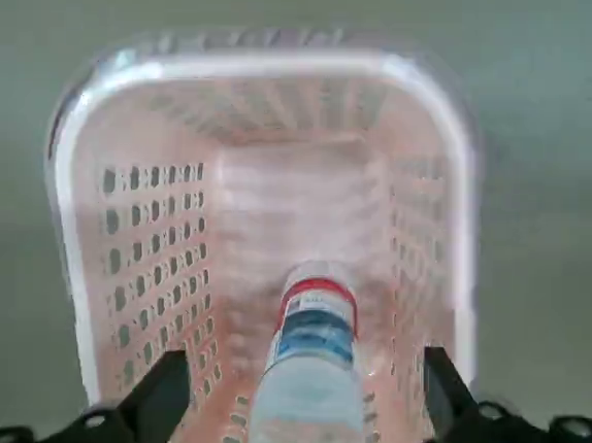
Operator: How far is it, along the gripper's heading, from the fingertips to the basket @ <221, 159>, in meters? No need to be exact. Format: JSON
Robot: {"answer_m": 0.18}
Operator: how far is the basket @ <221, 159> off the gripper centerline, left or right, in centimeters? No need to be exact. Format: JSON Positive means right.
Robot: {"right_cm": -8}
